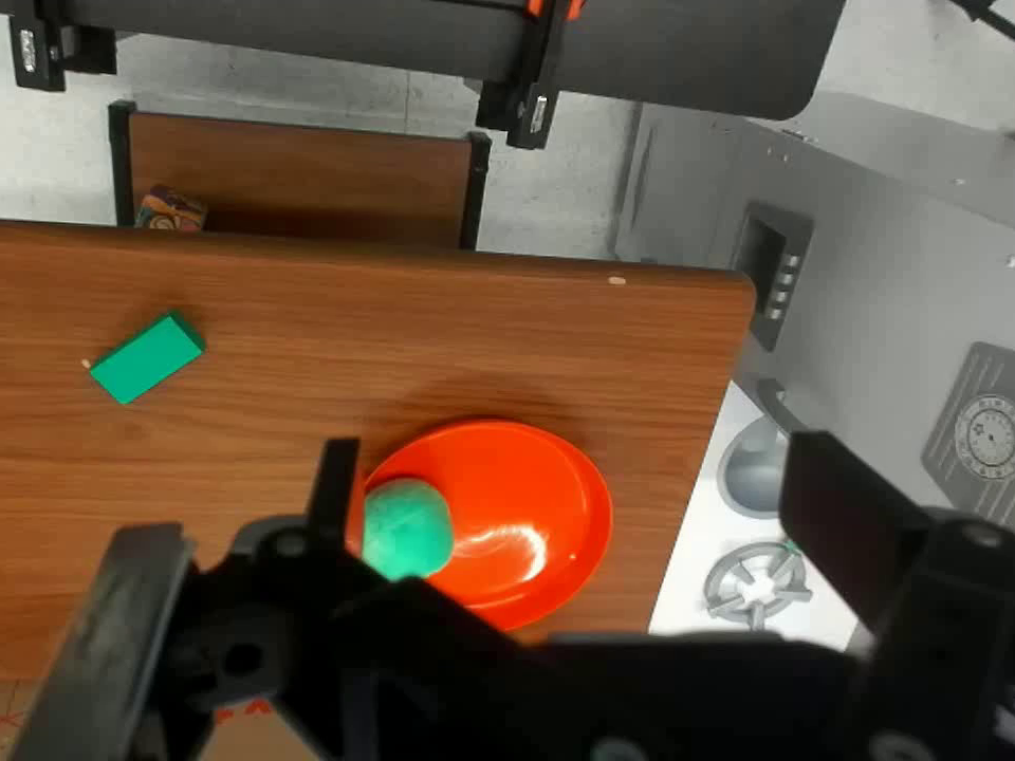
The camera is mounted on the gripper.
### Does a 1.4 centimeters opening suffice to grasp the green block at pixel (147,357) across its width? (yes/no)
No

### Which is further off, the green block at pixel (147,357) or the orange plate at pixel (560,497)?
orange plate

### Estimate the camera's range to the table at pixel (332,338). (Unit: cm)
46.4

